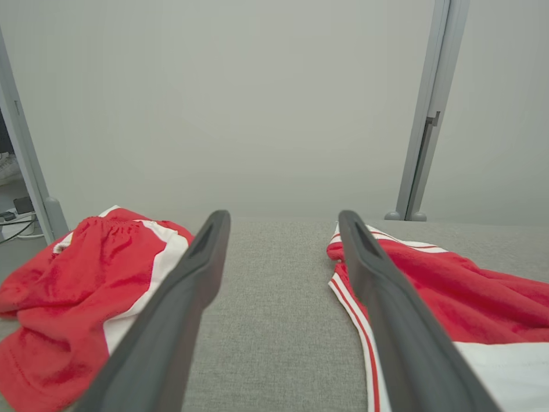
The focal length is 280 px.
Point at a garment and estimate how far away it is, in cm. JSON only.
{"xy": [75, 295], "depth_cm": 26.2}
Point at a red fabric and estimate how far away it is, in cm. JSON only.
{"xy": [493, 307], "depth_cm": 25.8}
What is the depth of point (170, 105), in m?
0.664
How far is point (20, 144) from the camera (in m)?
0.738
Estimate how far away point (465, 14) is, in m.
0.563
